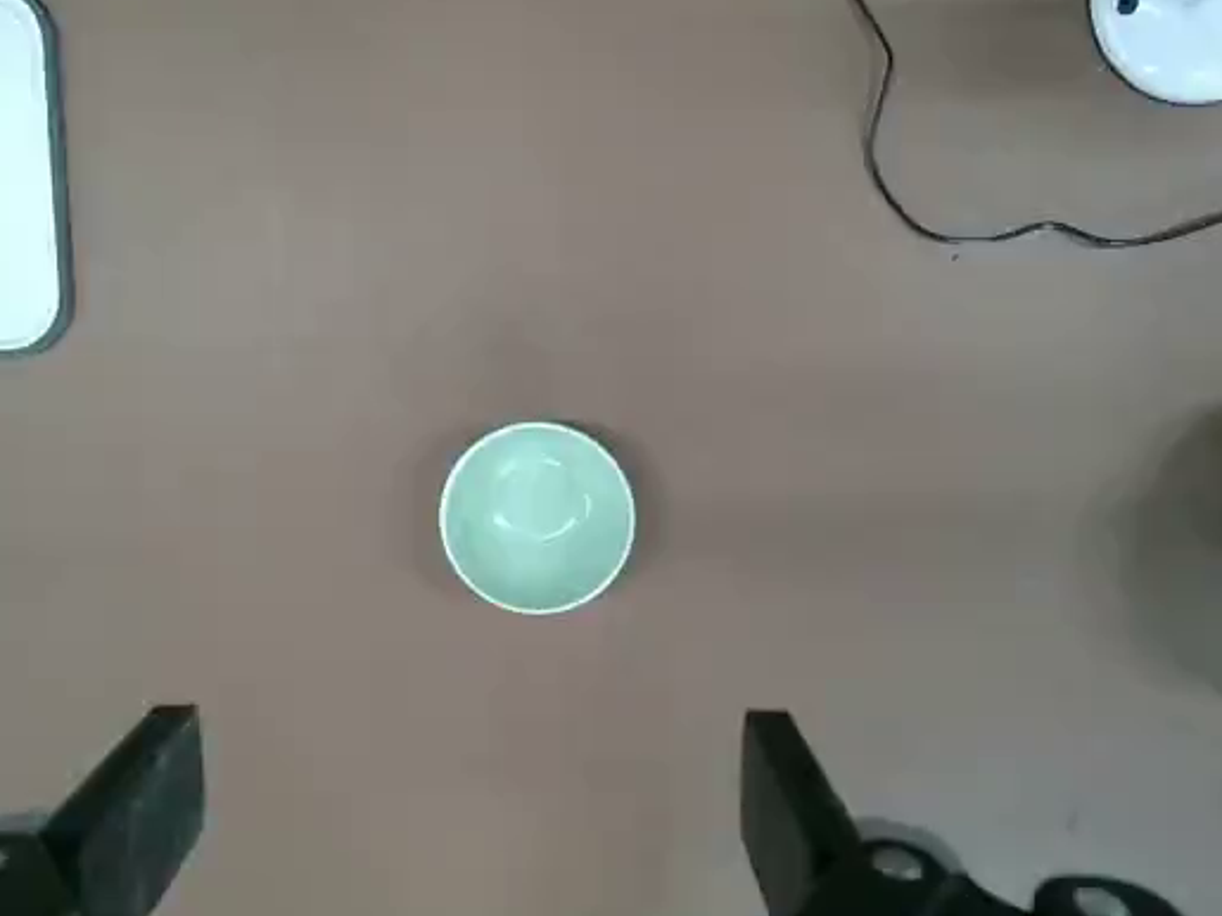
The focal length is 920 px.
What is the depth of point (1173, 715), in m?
0.618
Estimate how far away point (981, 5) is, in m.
0.577
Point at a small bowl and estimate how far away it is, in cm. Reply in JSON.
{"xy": [539, 520], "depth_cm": 61.2}
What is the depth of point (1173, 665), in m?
0.615
